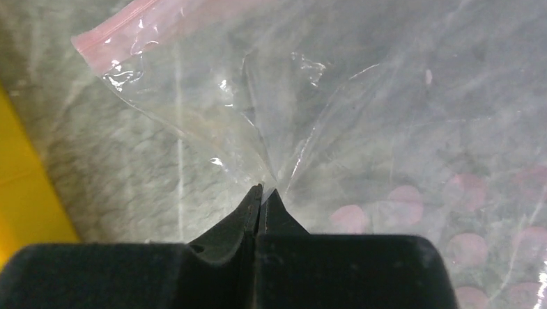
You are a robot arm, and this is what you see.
distance the point at (246, 202) to the point at (428, 142) (mm)	129
farthest of the point at (63, 232) and the point at (533, 46)	point at (63, 232)
depth reading for the point at (428, 142) (mm)	185
